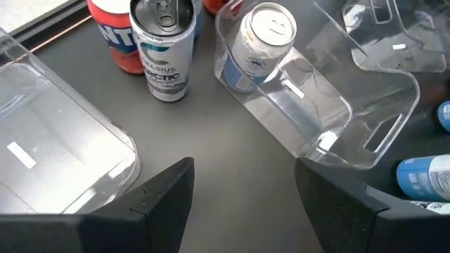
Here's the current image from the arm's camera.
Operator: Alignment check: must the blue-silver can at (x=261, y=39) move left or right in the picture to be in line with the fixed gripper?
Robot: left
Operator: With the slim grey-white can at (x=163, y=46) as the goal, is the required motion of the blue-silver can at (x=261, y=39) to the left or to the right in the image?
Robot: left
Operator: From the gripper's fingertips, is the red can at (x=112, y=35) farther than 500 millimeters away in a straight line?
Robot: no
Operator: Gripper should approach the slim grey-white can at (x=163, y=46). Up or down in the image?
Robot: up
